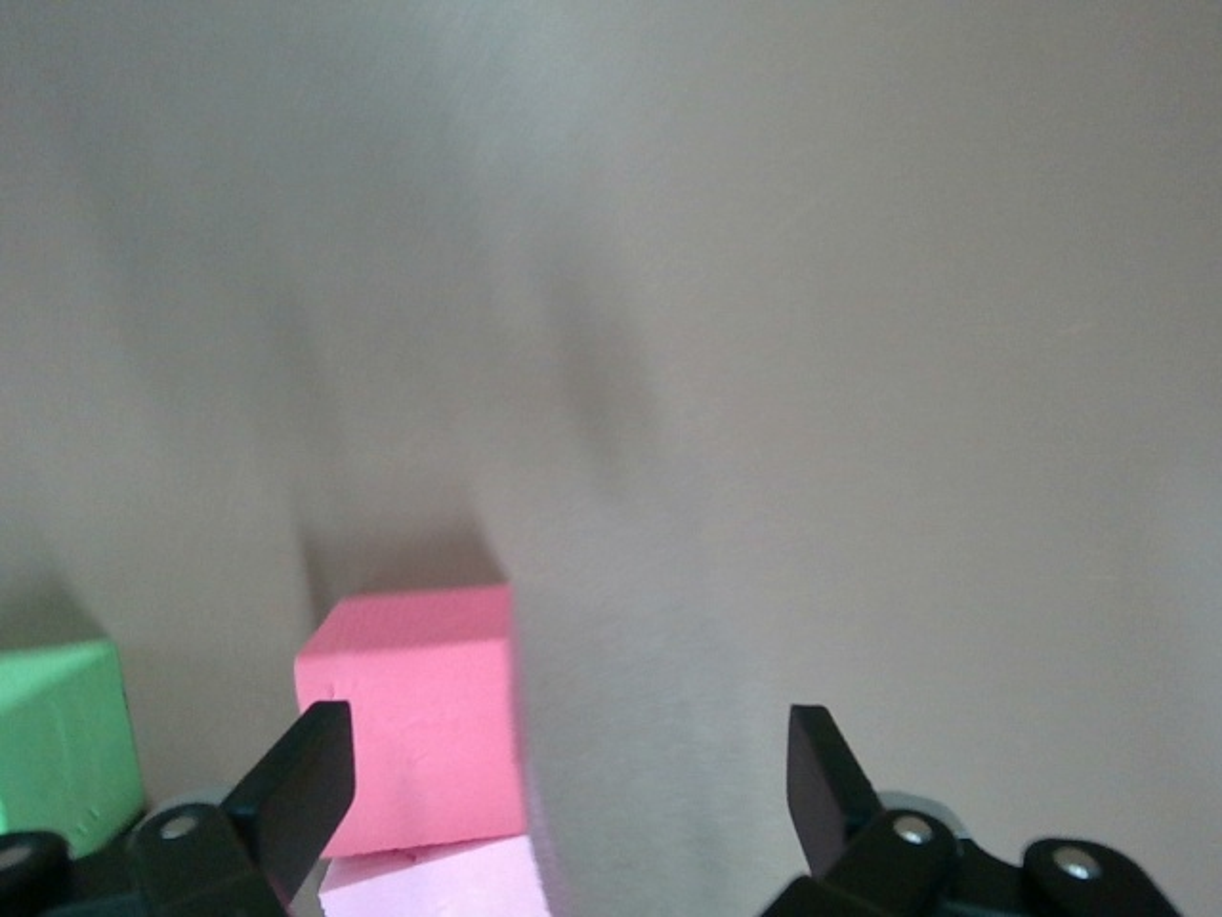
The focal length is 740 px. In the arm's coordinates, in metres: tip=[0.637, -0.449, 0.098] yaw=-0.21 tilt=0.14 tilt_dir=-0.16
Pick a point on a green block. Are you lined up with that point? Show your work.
Green block: at (69, 772)
Spot straight below the gripper: (549, 615)
Error right in the picture ≈ -0.148 m
Error up in the picture ≈ -0.034 m
Picture right, in the arm's axes = (cos(yaw), sin(yaw)) = (cos(-0.21), sin(-0.21)) = (0.978, -0.208)
Picture up, in the arm's axes = (-sin(yaw), cos(yaw)) = (0.208, 0.978)
Move = error right × picture right + error up × picture up = -0.148 × (0.978, -0.208) + (-0.034) × (0.208, 0.978) = (-0.152, -0.002) m
Goal = tip + move = (0.637, -0.449) + (-0.152, -0.002) = (0.485, -0.451) m
Distance to move = √((-0.152)² + (-0.002)²) = 0.152 m
Lined up (within 0.02 m)? 0.152 ≥ 0.02, so no
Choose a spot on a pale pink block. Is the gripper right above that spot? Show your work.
Pale pink block: at (472, 879)
Spot straight below the gripper: (549, 615)
Error right in the picture ≈ -0.025 m
Error up in the picture ≈ -0.049 m
Picture right, in the arm's axes = (cos(yaw), sin(yaw)) = (cos(-0.21), sin(-0.21)) = (0.978, -0.208)
Picture up, in the arm's axes = (-sin(yaw), cos(yaw)) = (0.208, 0.978)
Move = error right × picture right + error up × picture up = -0.025 × (0.978, -0.208) + (-0.049) × (0.208, 0.978) = (-0.035, -0.043) m
Goal = tip + move = (0.637, -0.449) + (-0.035, -0.043) = (0.602, -0.492) m
Distance to move = √((-0.035)² + (-0.043)²) = 0.055 m
Lined up (within 0.02 m)? 0.055 ≥ 0.02, so no
